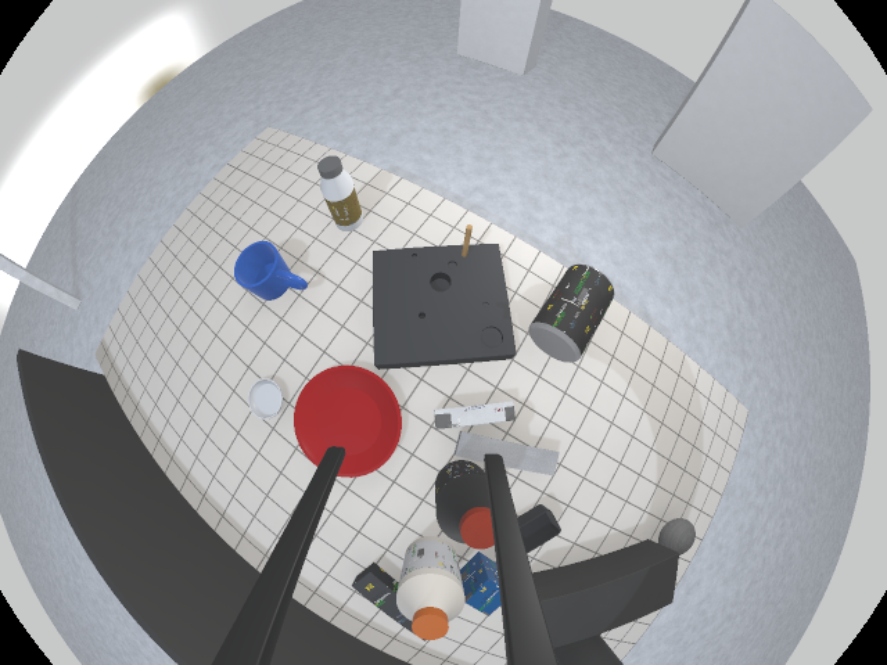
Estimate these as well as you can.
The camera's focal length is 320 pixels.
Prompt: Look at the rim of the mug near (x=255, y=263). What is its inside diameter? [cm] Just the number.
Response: 6

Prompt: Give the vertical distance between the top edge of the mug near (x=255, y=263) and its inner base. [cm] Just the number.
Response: 5

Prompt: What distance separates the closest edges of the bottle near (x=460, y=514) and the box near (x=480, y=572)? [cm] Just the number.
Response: 6

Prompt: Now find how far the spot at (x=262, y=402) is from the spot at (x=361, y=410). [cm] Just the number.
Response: 14

